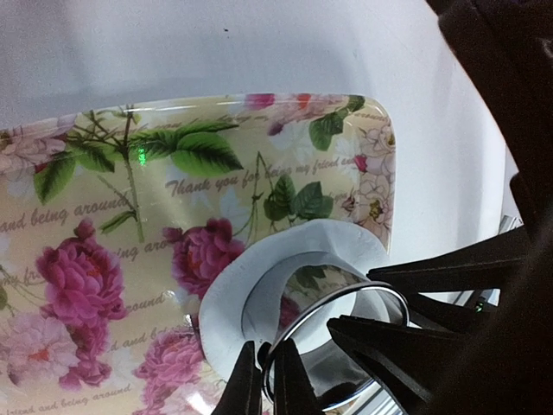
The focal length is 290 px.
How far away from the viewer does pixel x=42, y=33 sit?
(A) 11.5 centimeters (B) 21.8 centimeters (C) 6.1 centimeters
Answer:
C
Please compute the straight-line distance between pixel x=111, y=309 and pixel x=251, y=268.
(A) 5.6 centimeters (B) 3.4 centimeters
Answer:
A
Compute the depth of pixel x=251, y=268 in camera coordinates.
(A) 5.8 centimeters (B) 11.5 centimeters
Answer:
B
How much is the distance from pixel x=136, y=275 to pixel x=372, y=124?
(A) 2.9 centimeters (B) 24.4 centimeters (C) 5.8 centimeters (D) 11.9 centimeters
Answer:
D
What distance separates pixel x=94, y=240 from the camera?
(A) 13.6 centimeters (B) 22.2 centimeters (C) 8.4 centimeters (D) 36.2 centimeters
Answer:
C
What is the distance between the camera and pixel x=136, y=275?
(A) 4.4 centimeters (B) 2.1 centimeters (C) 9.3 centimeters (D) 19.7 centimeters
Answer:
C
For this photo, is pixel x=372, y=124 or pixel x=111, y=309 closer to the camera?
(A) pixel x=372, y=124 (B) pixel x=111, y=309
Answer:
B
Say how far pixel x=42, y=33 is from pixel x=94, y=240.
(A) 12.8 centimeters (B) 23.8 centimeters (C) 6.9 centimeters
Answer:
C
